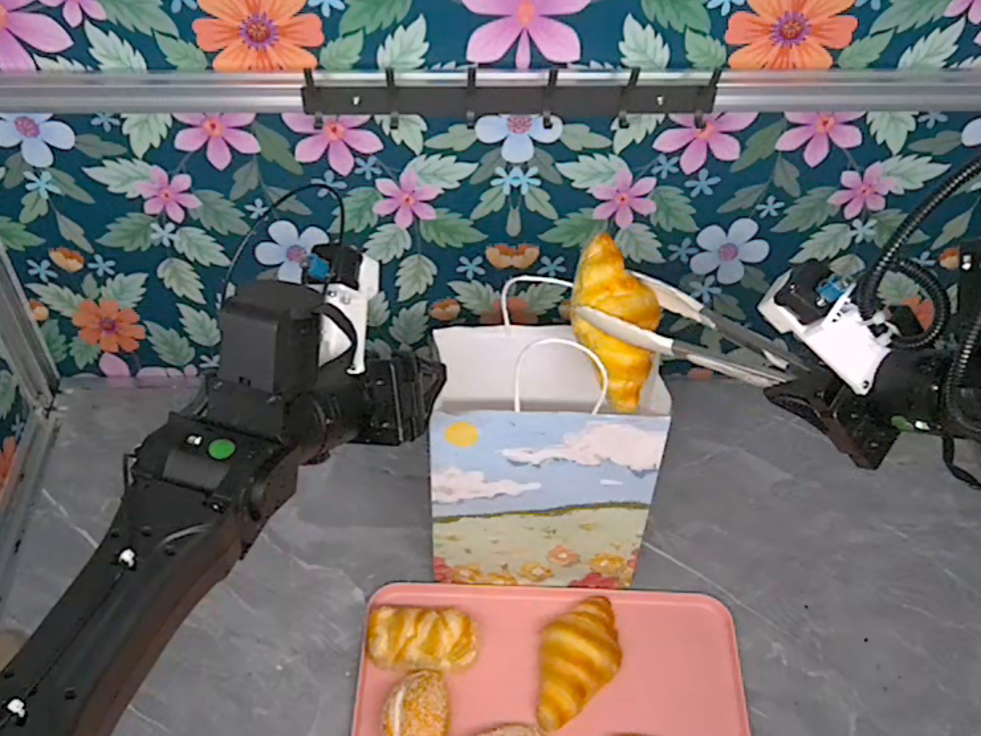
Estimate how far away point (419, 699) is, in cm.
90.3
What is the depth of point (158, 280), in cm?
114.9
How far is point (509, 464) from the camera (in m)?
0.887
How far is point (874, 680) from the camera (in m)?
0.976
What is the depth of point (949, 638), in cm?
101.1
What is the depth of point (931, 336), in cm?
62.7
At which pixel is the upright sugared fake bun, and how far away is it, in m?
(416, 700), 0.902 m
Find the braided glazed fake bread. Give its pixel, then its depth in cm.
(406, 637), 96.0 cm
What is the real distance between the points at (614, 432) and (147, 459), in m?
0.426
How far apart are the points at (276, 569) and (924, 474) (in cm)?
76.2
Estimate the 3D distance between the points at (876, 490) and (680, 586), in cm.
27.5
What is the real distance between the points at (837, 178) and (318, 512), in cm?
67.9
